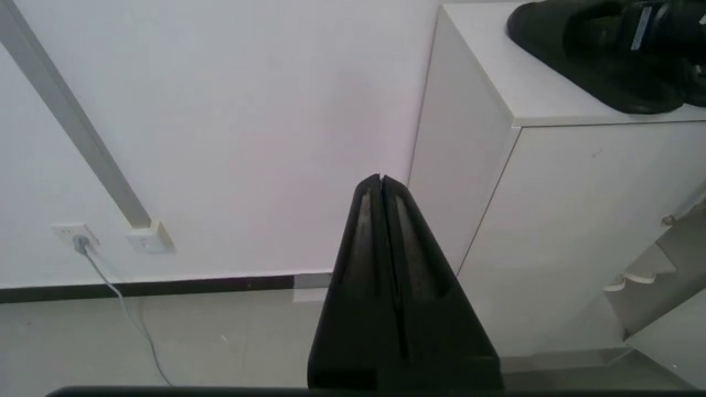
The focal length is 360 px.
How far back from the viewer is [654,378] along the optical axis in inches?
32.25

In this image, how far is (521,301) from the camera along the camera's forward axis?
0.52m

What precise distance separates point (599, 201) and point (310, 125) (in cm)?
38.9

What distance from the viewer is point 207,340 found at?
2.652 feet

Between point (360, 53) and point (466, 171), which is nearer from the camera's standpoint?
point (466, 171)

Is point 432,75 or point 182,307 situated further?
point 182,307

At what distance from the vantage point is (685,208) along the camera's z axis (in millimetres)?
367

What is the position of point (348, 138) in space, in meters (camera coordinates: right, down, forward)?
(-0.004, -0.103, 0.578)

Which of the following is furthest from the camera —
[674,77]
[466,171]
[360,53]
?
[360,53]

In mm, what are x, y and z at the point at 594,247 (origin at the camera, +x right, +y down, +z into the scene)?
(286, 53, 418)

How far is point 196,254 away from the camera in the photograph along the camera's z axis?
2.511ft

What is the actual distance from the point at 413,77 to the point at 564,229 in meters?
0.28

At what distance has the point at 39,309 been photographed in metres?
0.83

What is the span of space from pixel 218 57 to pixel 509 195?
15.56 inches

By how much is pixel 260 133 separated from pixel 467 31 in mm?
331

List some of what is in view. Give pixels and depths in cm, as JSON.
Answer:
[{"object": "black slippers", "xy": [597, 44], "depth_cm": 30.7}, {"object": "cabinet", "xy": [530, 221], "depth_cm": 36.5}]

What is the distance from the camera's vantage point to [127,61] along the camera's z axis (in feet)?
1.52

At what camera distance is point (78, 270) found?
77.3cm
